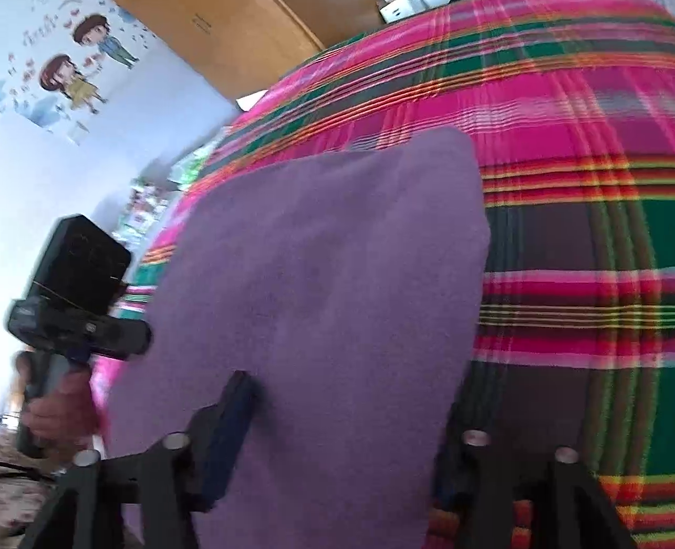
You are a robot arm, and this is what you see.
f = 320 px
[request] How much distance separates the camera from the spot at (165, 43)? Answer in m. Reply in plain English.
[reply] The estimated depth of the spot at (165, 43) from the camera is 1.188 m.
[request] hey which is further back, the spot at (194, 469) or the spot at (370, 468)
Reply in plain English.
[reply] Of the spot at (194, 469) and the spot at (370, 468), the one with the larger depth is the spot at (370, 468).
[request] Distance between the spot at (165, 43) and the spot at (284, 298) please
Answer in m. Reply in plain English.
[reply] The 3D distance between the spot at (165, 43) and the spot at (284, 298) comes to 1.843 m.
